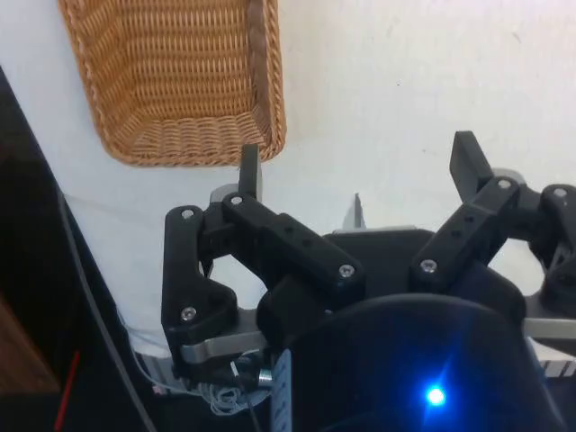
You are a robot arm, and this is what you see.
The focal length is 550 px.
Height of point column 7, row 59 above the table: 0.0in
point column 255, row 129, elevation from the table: 1.3in
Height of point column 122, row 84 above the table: 1.0in
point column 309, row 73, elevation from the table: 0.0in
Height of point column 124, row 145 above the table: 2.0in
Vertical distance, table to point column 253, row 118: 0.8in
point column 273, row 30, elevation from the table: 2.5in
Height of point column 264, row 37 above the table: 2.4in
